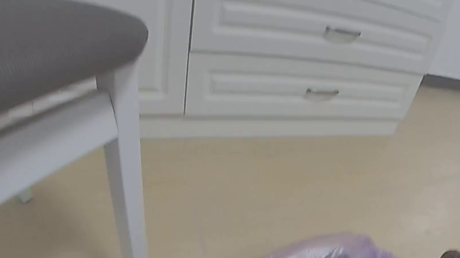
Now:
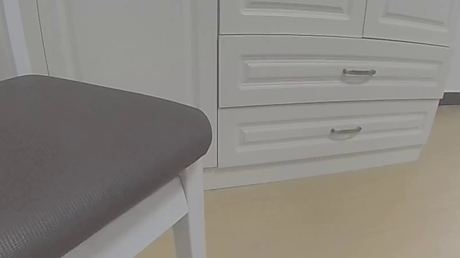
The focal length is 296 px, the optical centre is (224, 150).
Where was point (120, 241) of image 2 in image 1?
[27, 152]
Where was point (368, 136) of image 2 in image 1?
[345, 102]
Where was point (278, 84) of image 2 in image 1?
[256, 32]
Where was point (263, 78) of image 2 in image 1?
[240, 24]
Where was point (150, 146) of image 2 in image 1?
[64, 38]
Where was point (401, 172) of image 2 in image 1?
[374, 143]
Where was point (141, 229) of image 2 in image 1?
[55, 143]
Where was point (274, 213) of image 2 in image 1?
[238, 167]
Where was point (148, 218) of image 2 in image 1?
[64, 132]
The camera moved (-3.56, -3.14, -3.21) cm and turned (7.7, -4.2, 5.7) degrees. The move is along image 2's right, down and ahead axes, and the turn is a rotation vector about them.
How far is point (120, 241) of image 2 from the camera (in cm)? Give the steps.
Match in image 1: (27, 152)
Lens distortion: too large to triangulate
Estimated depth ≈ 20.8 cm
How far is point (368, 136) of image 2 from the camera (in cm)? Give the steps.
Match in image 1: (345, 102)
Lens distortion: too large to triangulate
Estimated depth ≈ 90.0 cm
